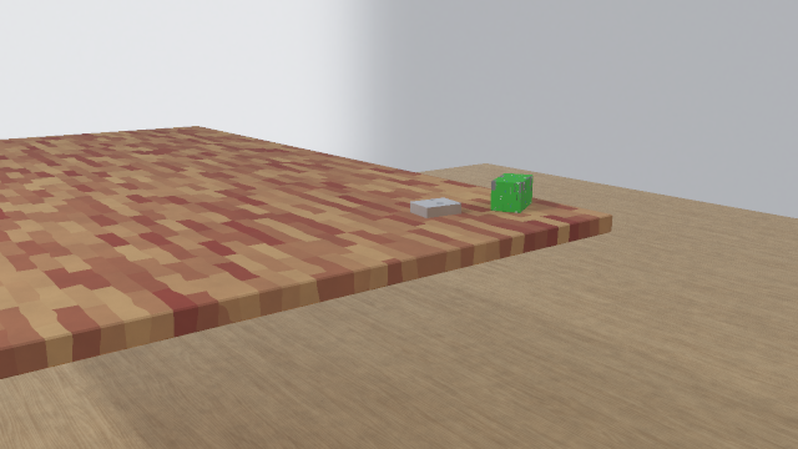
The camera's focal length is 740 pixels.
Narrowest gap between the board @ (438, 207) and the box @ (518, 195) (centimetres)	5.3
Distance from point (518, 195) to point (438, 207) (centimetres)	13.3
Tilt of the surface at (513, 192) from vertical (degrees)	0
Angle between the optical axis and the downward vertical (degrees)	76
